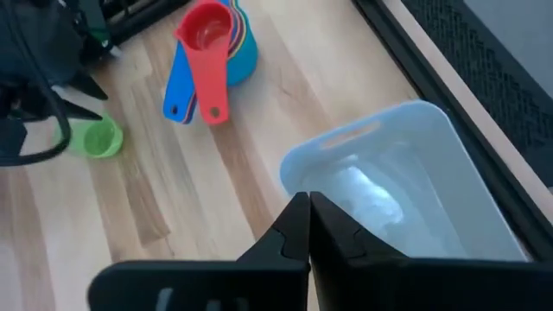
The spot at pixel (121, 87) is at a depth of 38.6 centimeters.
Measured in 3D, the distance from the spot at pixel (193, 86) to the spot at pixel (269, 196) is 14.0 centimeters.
From the viewpoint of this photo, the spot at pixel (193, 86) is 28.9 centimeters away.
